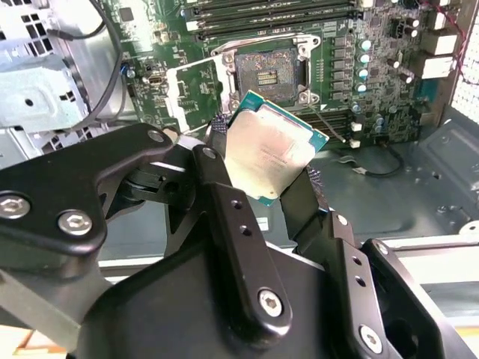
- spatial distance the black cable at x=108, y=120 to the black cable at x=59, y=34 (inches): 3.8
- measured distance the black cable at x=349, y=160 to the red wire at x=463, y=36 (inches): 5.5
